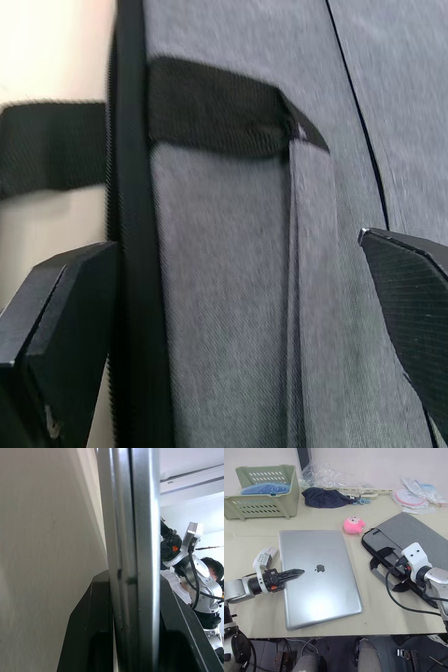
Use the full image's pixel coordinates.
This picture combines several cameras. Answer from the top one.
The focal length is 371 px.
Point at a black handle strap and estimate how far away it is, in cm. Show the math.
Pixel: (218, 112)
Edge pixels: (148, 95), (316, 128)
Apparent size = sqrt((316 - 148)^2 + (128 - 95)^2) = 171 px
Actual size: about 6.3 cm
Depth = focal length * actual size / apparent size = 371 * 6.3 / 171 = 13.7 cm
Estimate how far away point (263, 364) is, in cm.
10.1
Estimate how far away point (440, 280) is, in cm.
6.8
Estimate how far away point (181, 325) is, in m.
0.100
